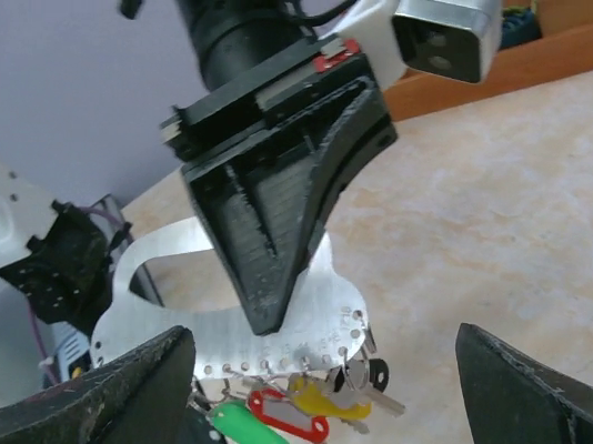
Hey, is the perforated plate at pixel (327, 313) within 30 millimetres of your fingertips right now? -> No.
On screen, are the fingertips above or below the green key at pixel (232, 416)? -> Above.
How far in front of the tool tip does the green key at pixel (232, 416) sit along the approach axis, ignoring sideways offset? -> 0.8 inches.
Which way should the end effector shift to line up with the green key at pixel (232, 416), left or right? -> Left.
